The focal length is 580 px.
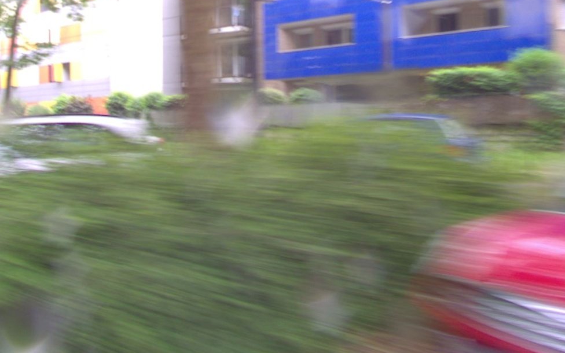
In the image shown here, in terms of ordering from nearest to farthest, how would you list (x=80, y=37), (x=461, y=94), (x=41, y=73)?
(x=461, y=94) → (x=80, y=37) → (x=41, y=73)

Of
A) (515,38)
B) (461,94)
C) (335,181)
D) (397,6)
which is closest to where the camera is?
(335,181)

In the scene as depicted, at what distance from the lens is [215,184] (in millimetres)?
3989

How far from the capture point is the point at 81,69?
4047 centimetres

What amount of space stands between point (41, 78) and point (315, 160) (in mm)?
43120

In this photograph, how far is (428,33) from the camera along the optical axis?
27154 mm

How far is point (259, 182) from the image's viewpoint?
445 centimetres

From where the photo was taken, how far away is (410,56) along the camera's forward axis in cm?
2601

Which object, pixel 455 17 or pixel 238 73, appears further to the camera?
pixel 238 73

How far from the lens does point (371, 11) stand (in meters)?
26.8

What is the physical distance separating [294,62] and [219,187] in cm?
2550

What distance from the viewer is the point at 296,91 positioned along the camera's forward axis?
31.2 m

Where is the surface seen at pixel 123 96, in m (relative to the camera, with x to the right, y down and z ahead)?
(-9.49, -4.62, 33.43)

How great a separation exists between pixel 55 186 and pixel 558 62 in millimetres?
20050

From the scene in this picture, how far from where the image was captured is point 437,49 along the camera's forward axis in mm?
25383

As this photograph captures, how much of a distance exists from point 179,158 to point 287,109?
22214 mm

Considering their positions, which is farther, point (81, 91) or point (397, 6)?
point (81, 91)

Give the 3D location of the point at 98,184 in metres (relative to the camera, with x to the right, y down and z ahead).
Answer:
(-1.54, 0.08, 4.69)

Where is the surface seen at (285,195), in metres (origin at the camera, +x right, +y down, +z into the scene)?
(0.01, 0.14, 4.55)

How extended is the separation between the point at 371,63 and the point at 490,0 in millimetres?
5456

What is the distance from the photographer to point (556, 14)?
24405 millimetres

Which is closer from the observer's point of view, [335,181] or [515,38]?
[335,181]

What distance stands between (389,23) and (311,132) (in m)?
21.4
